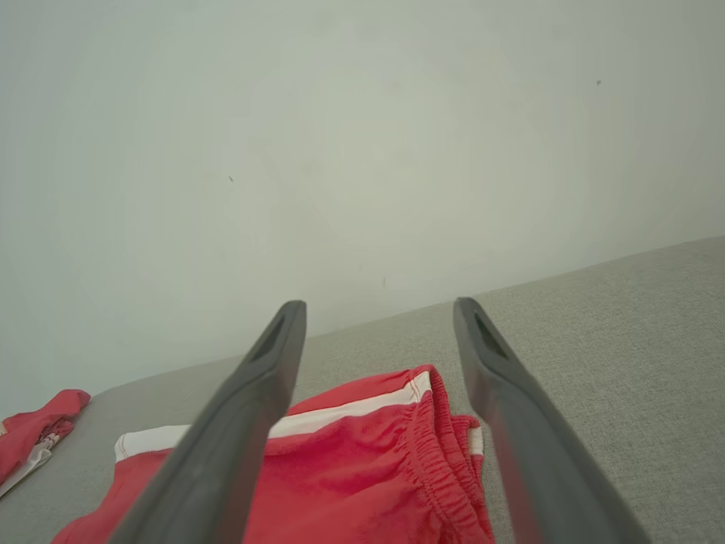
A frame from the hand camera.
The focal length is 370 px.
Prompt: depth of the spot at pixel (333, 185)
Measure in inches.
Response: 24.4

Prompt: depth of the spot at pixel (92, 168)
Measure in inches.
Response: 27.5

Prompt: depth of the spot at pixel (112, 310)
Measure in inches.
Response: 31.2

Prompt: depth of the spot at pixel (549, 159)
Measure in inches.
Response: 21.3

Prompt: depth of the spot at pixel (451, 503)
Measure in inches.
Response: 6.5

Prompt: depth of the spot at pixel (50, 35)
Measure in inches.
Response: 25.1

